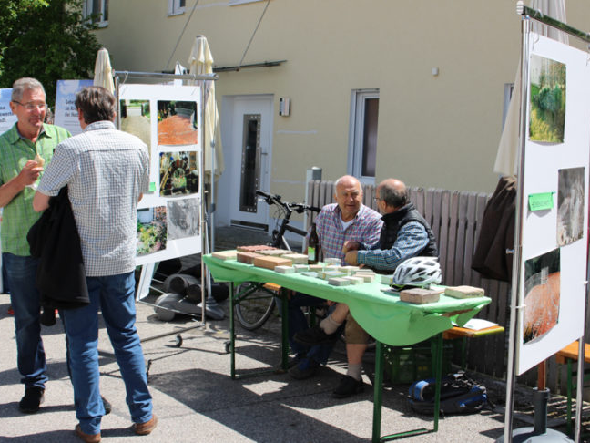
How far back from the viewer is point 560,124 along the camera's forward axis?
11.3 ft

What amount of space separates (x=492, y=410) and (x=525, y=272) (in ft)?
5.88

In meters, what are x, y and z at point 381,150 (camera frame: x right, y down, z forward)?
(1.25, -1.02, 9.97)

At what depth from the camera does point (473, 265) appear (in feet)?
16.9

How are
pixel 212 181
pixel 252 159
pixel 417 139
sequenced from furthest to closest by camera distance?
pixel 252 159, pixel 417 139, pixel 212 181

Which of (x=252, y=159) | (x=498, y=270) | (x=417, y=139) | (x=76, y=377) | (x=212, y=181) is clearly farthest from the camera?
(x=252, y=159)

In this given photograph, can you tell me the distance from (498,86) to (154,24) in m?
8.42

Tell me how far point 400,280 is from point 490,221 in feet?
4.57

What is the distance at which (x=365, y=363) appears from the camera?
5.66 meters

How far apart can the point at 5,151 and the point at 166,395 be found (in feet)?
6.39

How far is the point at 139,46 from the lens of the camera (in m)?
14.9

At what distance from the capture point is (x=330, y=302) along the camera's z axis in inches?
215

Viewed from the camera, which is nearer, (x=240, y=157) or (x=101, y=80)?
(x=101, y=80)

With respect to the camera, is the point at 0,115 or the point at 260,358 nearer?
the point at 260,358

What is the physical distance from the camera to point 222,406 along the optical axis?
15.2 ft

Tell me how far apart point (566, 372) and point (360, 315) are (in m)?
1.78

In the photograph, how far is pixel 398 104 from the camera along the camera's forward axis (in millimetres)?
9716

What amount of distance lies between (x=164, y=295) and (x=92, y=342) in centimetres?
311

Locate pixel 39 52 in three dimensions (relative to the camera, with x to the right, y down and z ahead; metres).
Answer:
(-5.53, -3.66, 14.96)

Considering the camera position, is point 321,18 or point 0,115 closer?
point 0,115

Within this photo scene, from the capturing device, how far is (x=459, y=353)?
217 inches

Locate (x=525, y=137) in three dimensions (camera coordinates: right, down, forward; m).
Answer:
(1.05, -0.38, 3.14)

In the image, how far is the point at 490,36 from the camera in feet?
28.1
